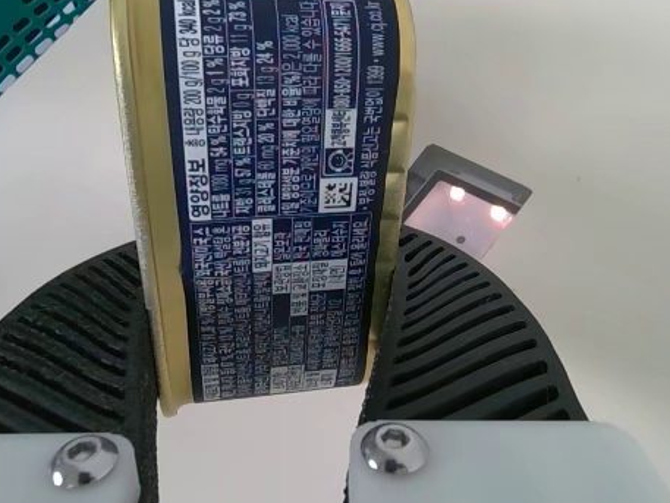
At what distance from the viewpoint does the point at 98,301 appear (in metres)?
0.10

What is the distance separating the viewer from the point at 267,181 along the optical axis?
9.0cm

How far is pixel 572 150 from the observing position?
0.28 m

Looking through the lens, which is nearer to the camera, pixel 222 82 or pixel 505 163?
pixel 222 82

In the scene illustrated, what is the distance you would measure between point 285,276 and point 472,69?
268 millimetres

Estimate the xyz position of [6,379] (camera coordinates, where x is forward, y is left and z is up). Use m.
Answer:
(0.079, 0.046, -0.018)

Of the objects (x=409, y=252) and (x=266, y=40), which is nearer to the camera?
(x=266, y=40)

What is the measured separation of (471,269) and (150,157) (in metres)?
0.06

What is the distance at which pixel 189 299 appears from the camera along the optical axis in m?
0.10

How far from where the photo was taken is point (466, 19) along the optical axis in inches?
13.64

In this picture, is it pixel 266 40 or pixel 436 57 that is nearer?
pixel 266 40

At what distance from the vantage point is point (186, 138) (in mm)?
84

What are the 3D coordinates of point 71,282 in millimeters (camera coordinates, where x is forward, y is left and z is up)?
(100, 47, -5)

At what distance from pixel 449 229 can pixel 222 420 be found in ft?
0.48

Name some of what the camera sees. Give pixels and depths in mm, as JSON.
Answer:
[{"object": "small square code", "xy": [337, 195], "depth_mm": 94}]

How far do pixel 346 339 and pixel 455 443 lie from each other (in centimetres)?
4.6

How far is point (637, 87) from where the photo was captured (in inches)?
11.38

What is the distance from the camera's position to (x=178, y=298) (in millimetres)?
95
